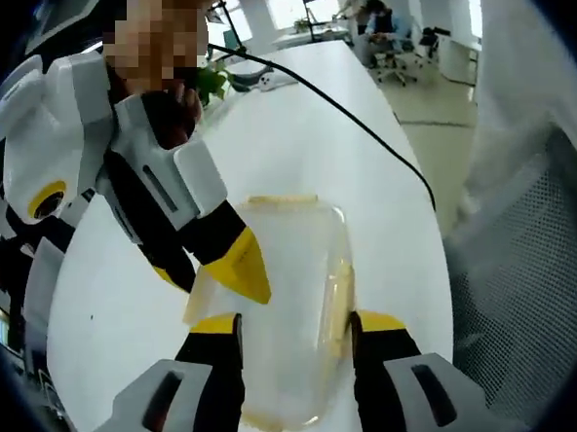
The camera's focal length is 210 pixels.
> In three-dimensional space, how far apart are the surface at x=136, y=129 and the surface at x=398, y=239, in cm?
23.7 cm
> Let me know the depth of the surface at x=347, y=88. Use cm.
45.7 cm
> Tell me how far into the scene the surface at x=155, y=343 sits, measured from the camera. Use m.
0.197 m
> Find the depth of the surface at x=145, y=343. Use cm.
19.9 cm
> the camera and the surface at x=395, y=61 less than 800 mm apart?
nope
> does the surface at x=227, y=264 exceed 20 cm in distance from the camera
nope
